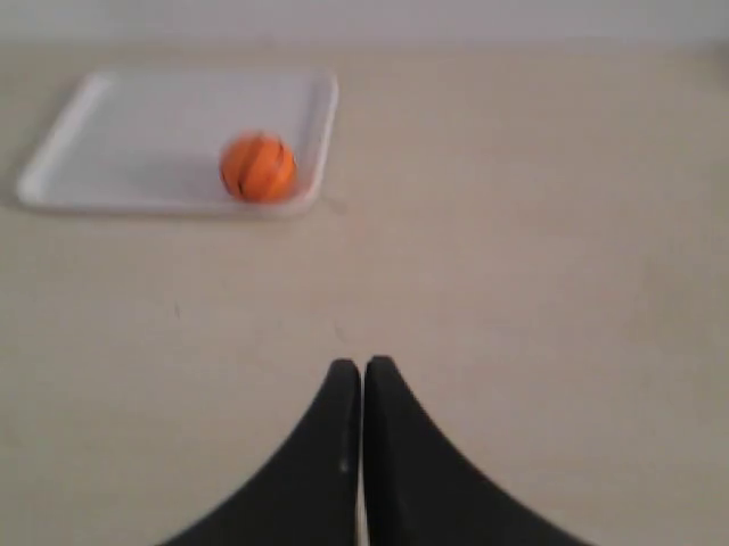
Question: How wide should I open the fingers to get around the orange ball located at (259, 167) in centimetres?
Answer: 6.1 cm

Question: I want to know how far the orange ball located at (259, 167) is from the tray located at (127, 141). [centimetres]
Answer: 21.4 cm

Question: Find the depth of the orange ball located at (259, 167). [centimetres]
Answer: 43.2 cm

